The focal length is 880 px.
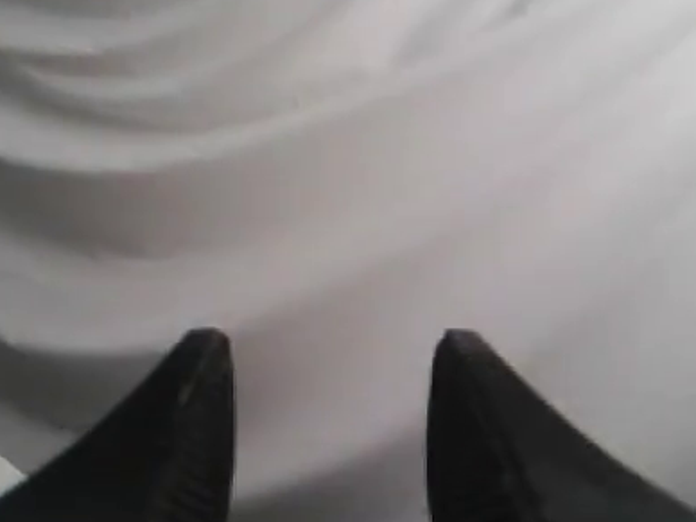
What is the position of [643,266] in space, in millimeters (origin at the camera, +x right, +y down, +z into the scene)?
(323, 5, 988)

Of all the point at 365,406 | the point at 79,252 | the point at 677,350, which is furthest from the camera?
the point at 79,252

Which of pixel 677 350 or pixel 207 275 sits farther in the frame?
pixel 207 275

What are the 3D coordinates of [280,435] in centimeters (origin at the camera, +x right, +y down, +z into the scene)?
(-9.2, 23.6, 122.8)

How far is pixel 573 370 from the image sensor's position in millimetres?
1035

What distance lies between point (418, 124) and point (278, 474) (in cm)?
51.4

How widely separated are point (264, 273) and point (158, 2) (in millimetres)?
399

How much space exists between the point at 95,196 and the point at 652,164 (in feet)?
2.499

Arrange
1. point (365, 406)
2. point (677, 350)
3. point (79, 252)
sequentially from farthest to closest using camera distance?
point (79, 252) > point (365, 406) > point (677, 350)

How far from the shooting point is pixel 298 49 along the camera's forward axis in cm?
111.4

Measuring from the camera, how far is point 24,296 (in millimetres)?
1365

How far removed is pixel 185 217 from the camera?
4.077 feet

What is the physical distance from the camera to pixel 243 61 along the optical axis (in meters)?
1.143

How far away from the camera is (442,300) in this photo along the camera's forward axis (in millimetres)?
1098

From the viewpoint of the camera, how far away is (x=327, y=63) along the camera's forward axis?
1.107 m

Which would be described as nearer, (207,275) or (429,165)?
(429,165)

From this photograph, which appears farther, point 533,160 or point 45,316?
point 45,316

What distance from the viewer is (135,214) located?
1.268 m

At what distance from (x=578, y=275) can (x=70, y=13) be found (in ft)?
2.570

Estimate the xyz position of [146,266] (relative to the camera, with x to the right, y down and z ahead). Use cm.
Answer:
(-29.7, 0.8, 129.6)

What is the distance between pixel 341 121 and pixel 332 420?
0.395 m

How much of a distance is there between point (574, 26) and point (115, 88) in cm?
62.9

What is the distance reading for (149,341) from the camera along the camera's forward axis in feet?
4.257
